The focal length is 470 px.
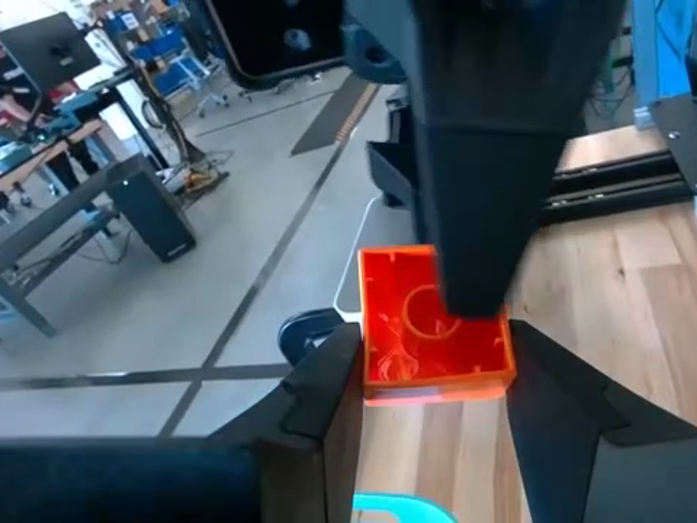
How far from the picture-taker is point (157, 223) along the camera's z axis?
122.95 inches

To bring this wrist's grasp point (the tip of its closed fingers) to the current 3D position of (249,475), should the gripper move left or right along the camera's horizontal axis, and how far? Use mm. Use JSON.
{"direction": "left", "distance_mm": 28}

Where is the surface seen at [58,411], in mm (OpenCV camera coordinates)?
(-1311, 686, 2243)

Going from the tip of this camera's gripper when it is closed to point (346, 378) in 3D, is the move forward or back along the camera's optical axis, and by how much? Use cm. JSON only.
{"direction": "back", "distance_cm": 3.0}

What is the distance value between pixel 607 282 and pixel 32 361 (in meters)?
3.159

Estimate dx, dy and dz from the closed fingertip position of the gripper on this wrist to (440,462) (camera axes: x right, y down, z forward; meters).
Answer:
(0.046, 0.123, 0.219)

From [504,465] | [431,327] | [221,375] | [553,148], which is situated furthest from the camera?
[221,375]

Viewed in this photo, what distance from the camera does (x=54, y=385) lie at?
2.469 meters

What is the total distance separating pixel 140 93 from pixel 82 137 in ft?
2.952

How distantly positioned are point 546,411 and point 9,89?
428.3 cm

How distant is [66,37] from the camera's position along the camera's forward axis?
11.175 ft

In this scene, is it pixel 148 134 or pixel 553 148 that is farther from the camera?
pixel 148 134

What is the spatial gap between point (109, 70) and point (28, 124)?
2.653 ft

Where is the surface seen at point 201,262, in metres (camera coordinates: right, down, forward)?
(-0.889, 0.006, 2.957)

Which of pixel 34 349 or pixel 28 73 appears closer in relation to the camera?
pixel 34 349

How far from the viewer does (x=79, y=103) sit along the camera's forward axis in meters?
3.495

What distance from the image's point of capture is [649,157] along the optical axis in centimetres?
46.4

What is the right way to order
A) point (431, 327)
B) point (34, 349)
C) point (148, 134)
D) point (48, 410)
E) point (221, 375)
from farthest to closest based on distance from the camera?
1. point (148, 134)
2. point (34, 349)
3. point (48, 410)
4. point (221, 375)
5. point (431, 327)

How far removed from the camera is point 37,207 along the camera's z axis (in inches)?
130.65

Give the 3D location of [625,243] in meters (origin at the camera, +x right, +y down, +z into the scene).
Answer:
(0.256, -0.017, 0.412)

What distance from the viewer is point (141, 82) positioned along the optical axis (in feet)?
12.902

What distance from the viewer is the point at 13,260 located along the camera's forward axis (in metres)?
2.971

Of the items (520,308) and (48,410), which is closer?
(520,308)

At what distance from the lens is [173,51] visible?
4.615 metres

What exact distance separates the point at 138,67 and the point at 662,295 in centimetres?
437.8

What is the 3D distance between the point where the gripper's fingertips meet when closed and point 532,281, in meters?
0.354

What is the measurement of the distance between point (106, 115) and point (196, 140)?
147.9 centimetres
